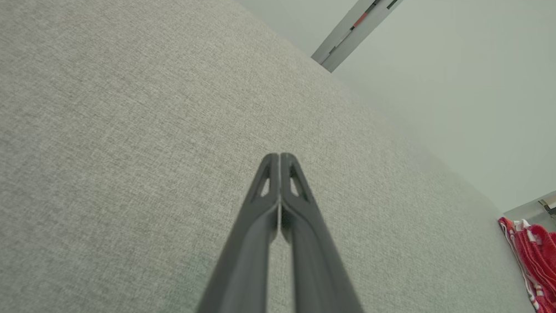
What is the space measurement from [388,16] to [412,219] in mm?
532

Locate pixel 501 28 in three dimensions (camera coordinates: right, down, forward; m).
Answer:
(0.526, -0.302, 0.615)

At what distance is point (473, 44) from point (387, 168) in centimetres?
55.8

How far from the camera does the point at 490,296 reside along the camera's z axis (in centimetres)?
31.1

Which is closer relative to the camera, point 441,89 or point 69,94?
point 69,94

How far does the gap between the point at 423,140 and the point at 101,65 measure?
893 millimetres

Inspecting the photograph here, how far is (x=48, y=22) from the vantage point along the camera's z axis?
0.539 ft

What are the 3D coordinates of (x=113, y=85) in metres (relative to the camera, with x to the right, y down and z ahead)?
(-0.107, -0.046, 0.169)

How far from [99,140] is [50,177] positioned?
0.101ft

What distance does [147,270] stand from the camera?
13.2 centimetres

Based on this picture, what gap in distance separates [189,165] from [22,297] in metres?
0.10

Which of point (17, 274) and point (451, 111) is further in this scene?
point (451, 111)

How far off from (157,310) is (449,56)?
2.638 ft

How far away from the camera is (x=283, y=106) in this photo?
267mm

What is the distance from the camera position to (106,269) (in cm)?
12.3

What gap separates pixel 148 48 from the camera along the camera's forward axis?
20.3 cm

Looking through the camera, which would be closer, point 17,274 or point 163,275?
point 17,274

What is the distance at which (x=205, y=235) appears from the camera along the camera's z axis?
0.513 feet

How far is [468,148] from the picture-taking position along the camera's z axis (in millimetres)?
861

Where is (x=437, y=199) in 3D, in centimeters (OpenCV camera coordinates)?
(21.2, 5.8, 36.2)

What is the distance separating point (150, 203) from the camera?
0.482 ft

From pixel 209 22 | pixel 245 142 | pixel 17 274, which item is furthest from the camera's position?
pixel 209 22

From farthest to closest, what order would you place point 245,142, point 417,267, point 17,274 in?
point 417,267
point 245,142
point 17,274
